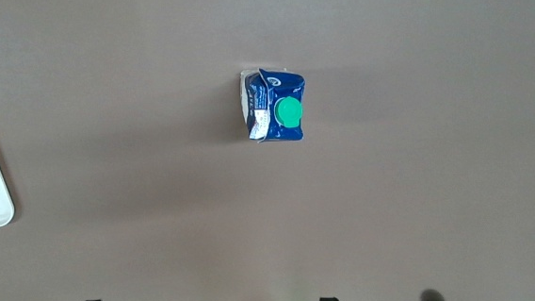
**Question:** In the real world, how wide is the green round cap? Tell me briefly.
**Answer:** Maybe 3.1cm.

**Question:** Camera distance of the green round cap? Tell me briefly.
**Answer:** It's 42.0cm away.

